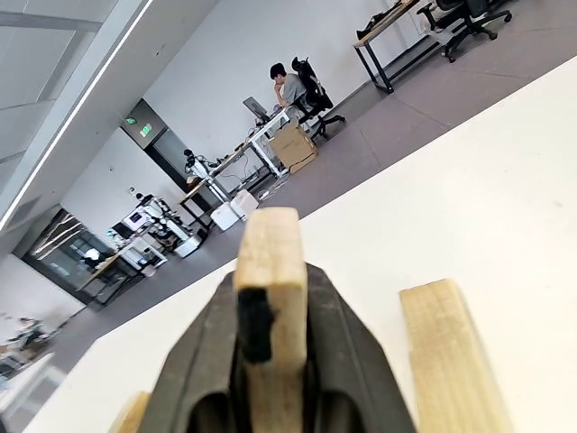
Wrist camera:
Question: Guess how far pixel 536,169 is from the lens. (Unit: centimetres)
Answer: 23.4

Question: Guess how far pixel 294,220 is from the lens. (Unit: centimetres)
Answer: 7.5

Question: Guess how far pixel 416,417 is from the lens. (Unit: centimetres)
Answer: 15.5

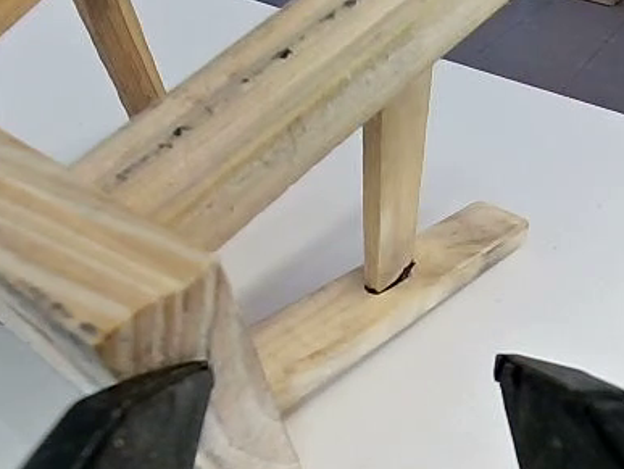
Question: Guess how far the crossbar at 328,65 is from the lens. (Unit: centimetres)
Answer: 14.7

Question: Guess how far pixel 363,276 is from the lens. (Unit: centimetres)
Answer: 26.1

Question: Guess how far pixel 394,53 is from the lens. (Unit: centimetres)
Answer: 15.2

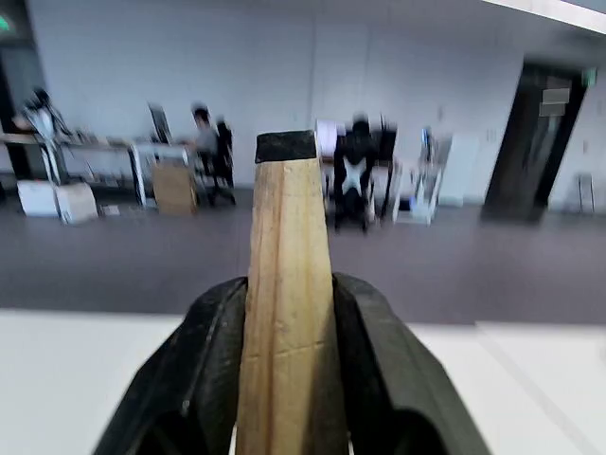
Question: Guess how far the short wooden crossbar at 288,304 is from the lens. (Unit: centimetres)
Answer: 8.0

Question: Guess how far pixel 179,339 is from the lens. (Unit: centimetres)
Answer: 6.9

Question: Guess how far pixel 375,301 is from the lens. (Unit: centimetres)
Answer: 7.6

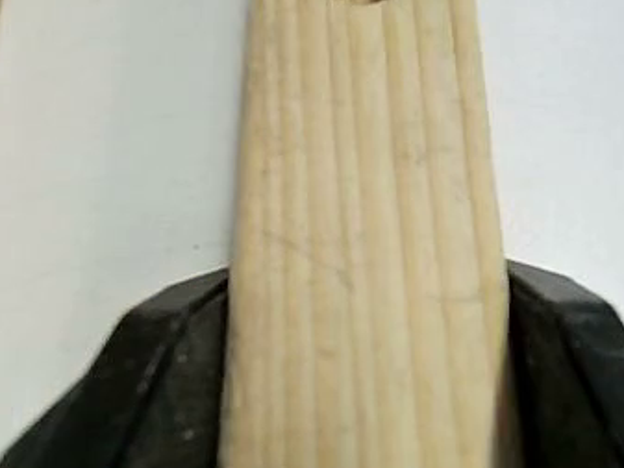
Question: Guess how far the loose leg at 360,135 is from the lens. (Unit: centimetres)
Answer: 8.9

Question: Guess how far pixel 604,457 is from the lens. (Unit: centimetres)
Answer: 5.5

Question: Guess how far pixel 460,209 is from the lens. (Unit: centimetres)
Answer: 8.3

